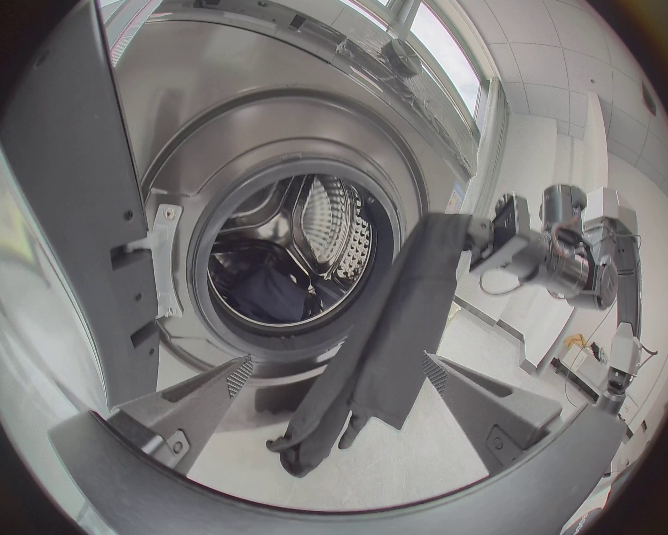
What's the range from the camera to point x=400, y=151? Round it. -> It's roughly 22 cm from the lens.
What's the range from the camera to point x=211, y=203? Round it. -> It's roughly 15 cm from the lens.
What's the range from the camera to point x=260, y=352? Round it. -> It's roughly 26 cm from the lens.
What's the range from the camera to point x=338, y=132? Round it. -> It's roughly 18 cm from the lens.
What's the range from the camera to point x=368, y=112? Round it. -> It's roughly 17 cm from the lens.
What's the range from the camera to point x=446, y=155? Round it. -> It's roughly 25 cm from the lens.
